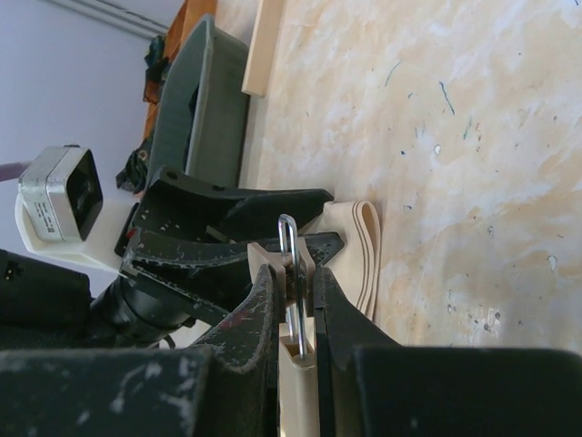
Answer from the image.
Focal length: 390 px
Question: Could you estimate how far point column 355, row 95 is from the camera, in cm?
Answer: 28.2

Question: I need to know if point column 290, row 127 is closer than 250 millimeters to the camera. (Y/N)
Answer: N

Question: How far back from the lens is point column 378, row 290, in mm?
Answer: 227

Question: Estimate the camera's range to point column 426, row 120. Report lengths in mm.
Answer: 216

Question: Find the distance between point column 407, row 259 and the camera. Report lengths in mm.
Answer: 212

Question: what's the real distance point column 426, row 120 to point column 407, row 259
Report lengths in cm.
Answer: 7.8

